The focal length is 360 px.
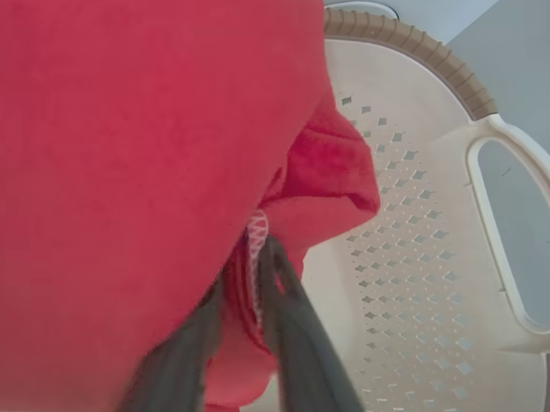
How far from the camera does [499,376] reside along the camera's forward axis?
0.574ft

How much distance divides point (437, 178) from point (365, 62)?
0.072 m

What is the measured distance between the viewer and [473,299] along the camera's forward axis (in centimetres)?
18.7

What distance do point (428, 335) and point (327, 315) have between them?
3.58 inches

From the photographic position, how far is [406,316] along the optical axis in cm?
22.0

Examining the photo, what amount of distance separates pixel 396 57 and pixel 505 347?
0.483 feet

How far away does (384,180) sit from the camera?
222 mm

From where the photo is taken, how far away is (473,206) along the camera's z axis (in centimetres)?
18.6

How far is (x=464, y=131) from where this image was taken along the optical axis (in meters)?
0.179

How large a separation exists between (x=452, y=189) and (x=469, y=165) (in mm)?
15

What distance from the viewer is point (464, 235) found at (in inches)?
7.49

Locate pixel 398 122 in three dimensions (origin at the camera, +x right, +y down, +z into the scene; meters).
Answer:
(0.067, -0.045, 0.201)

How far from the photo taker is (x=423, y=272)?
21.1cm

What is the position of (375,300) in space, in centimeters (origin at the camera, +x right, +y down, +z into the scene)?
(6.6, 6.3, 24.2)

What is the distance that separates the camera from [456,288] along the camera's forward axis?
0.194 metres

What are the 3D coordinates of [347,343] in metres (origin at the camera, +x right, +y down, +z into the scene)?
(0.052, 0.100, 0.262)
